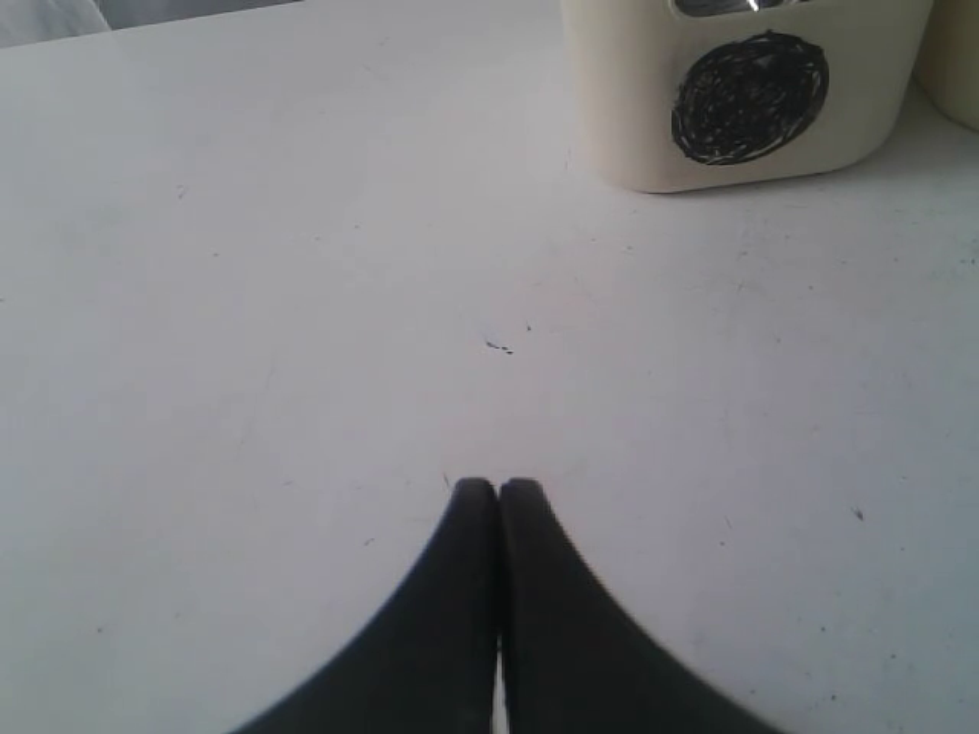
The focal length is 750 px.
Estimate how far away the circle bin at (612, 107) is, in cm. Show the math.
Real size: about 14.4 cm
Opposite edges: (580, 97), (903, 97)
Size in pixels = 903 - 580 = 323 px
Distance from the camera = focal length * real size / size in pixels = 750 * 14.4 / 323 = 33.4 cm
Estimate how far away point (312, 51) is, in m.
0.576
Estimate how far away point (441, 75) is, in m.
0.512
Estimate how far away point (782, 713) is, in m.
0.204
